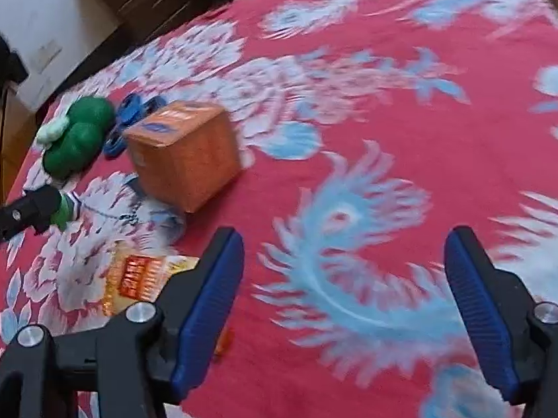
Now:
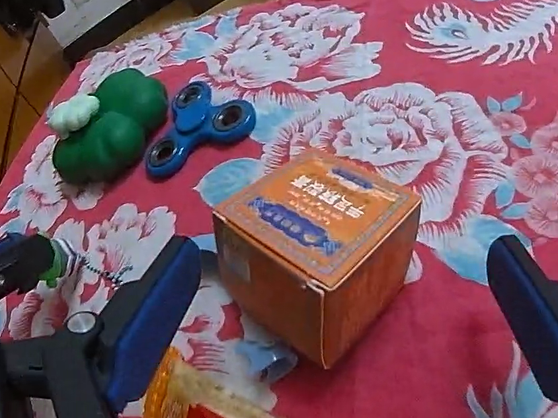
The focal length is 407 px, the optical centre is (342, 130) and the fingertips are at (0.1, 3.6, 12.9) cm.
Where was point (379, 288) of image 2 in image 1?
[212, 160]
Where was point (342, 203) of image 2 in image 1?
[183, 115]
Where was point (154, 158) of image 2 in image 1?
[108, 145]
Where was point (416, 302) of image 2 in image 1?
[250, 177]
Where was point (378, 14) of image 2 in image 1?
[245, 20]
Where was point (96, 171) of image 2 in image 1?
[74, 163]
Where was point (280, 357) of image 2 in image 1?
[171, 216]
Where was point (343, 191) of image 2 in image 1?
[185, 111]
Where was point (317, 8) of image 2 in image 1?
[207, 26]
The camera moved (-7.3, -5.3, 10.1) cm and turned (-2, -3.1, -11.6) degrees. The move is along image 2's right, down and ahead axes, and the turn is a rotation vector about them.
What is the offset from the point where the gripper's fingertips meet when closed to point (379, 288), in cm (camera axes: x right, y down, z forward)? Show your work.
Same point in image 1: (212, 160)
Lens distortion: small
With the camera's turn undone = (212, 160) rotated by (2, 3.1, 11.6) degrees = (234, 121)
Shift in y = 121 − 288 = -167 px
Pixels from centre = 121 − 130 = -9 px
Depth = (focal length × move down − pixels from centre × move ahead) ÷ shift = (407 × (-5.3) − (-9) × 10.1) ÷ (-167) = (-2157.1 − (-90.9)) ÷ (-167) = -2066.2 ÷ (-167) = 12.4 cm
Right of the camera ≈ 1.2 cm
Down from the camera ≈ 5.1 cm
Offset = (right, down, depth) − fingertips = (1.2, 5.1, 12.4) − (0.1, 3.6, 12.9) = (1.1, 1.5, -0.5) cm
Between the fingers? maybe
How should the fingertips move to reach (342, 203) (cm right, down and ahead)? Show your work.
Same point in image 1: (183, 115)
Lens distortion: small
With the camera's turn undone = (183, 115) rotated by (2, 3.1, 11.6) degrees = (215, 72)
Shift in y = 72 − 203 = -131 px
Pixels from centre = 72 − 130 = -58 px
Depth = (focal length × move down − pixels from centre × move ahead) ÷ shift = (407 × (-5.3) − (-58) × 10.1) ÷ (-131) = (-2157.1 − (-585.8)) ÷ (-131) = -1571.3 ÷ (-131) = 12.0 cm
Right of the camera = (x − centre x) × depth ÷ focal length = (342 − 342) × 12.0 ÷ 407 = 0.0 cm
Down from the camera = (y − centre y) × depth ÷ focal length = (203 − 130) × 12.0 ÷ 407 = 2.2 cm
Offset = (right, down, depth) − fingertips = (0.0, 2.2, 12.0) − (0.1, 3.6, 12.9) = (-0.1, -1.4, -0.9) cm
Between the fingers? maybe
